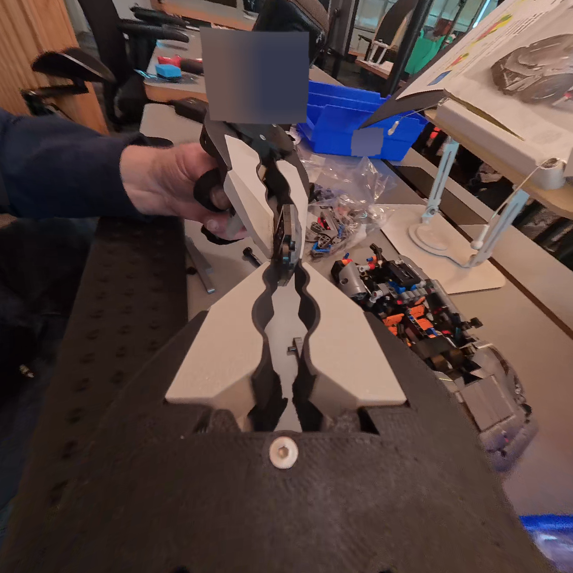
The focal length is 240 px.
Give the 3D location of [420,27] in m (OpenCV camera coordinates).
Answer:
(0.468, -0.901, 0.837)

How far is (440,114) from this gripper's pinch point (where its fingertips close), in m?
0.381

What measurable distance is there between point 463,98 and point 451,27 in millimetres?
2338

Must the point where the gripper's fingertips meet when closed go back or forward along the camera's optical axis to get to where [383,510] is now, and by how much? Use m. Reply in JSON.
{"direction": "back", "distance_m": 0.110}

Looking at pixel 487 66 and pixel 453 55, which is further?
pixel 453 55

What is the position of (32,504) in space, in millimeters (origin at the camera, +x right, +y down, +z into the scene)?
(-148, 127, 140)

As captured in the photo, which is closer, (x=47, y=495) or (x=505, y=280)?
(x=47, y=495)

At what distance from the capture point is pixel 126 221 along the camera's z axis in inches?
11.78

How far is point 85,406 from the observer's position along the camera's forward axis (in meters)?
0.175

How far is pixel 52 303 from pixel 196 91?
0.622m

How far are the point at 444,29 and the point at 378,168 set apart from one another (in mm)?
6466

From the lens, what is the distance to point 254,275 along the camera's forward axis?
11.5 cm

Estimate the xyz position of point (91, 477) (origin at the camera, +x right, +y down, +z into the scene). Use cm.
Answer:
(-4.0, 3.9, 4.9)

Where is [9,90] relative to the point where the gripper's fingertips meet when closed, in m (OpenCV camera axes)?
(-0.545, -0.369, 0.319)

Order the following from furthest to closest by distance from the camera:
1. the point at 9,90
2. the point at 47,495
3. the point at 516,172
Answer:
1. the point at 9,90
2. the point at 516,172
3. the point at 47,495

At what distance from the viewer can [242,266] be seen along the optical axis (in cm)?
31.6

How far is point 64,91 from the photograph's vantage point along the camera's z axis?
44.1 cm

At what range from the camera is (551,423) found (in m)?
0.251

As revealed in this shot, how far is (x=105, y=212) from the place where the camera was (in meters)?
0.283

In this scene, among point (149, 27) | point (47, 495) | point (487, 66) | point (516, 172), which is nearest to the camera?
point (47, 495)

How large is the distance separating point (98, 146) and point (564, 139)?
1.524ft

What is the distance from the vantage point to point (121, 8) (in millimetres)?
3738

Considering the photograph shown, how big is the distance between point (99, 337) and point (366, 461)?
9.35 inches

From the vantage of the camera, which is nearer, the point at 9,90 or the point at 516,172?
the point at 516,172

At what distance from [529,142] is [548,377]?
269 millimetres

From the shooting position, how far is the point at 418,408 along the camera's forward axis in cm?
6.2

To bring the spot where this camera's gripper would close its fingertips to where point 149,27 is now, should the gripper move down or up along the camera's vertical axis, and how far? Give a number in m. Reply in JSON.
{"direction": "up", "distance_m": 0.933}
